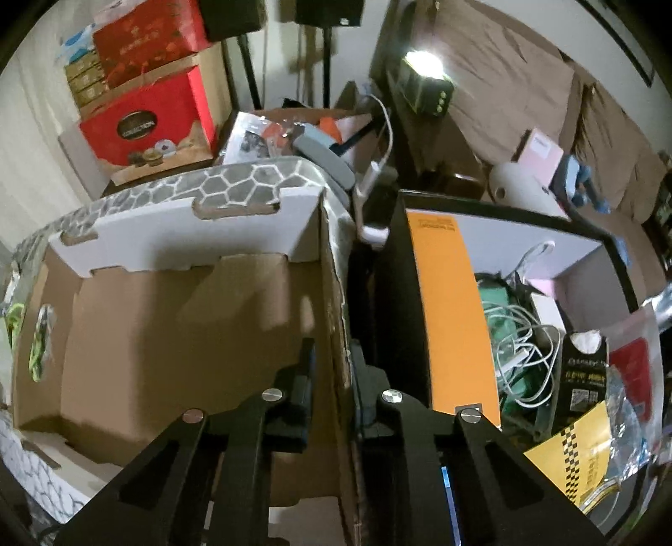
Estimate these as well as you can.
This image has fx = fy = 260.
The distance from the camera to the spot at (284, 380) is 8.6 cm.
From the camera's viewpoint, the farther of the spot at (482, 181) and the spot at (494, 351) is the spot at (482, 181).
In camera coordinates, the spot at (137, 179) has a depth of 51.6 cm.
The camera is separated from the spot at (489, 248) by 19.9 cm.
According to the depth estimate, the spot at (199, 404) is 13.4 cm from the camera.
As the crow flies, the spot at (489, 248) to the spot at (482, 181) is 14.0 cm.
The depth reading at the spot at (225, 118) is 63.3 cm.
